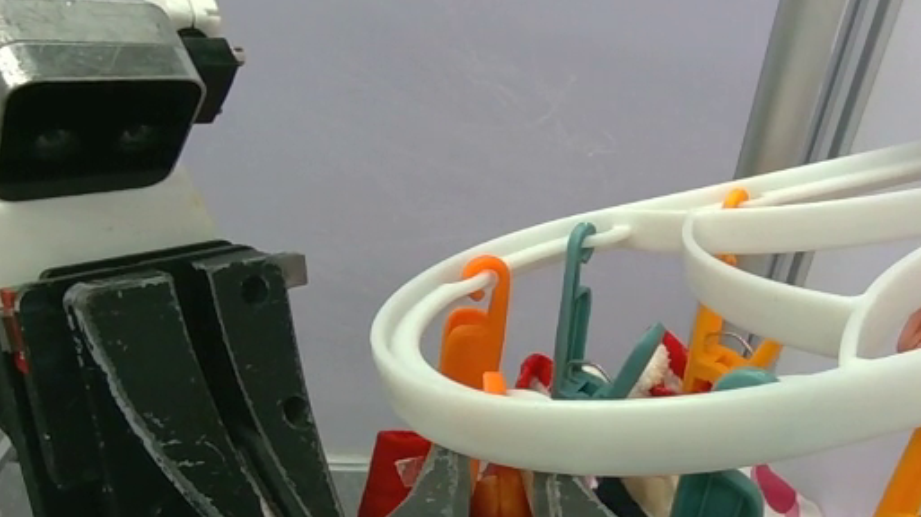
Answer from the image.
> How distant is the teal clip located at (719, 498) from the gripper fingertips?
Close to 4.2 centimeters.
